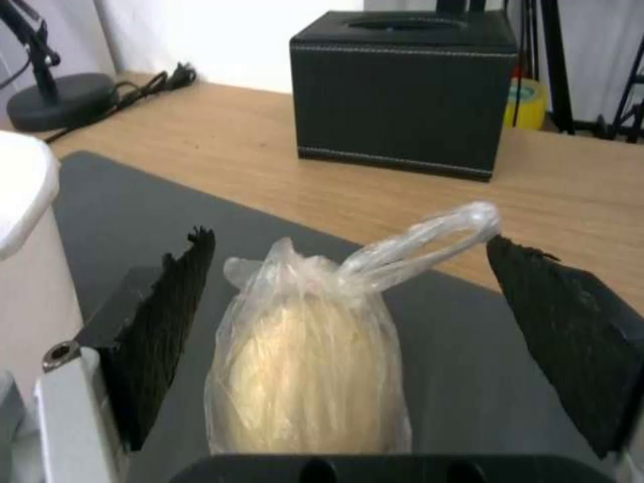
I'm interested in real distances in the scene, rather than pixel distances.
Question: Checking: how far is the spot at column 130, row 78 from the spot at column 486, row 123?
Answer: approx. 64.5 centimetres

Question: Give an estimate of the distance between the spot at column 385, row 405 and the spot at column 605, row 21.
Answer: approx. 270.1 centimetres

Question: what is distance of the spot at column 456, row 151 to the camera
Answer: approx. 30.9 centimetres

Question: what depth is the spot at column 433, row 151 at
Answer: approx. 31.7 centimetres

Question: Estimate the real-world distance between the spot at column 456, row 151 and the spot at column 229, row 257.
Answer: approx. 22.0 centimetres

Question: What depth would a depth sensor at the camera report for the spot at column 486, row 123?
Answer: approx. 28.9 centimetres

Question: Find the distance between the spot at column 385, row 405 and the camera.
Answer: approx. 12.7 centimetres

Question: How far back from the lens is the spot at column 229, row 257?
Answer: approx. 25.4 centimetres

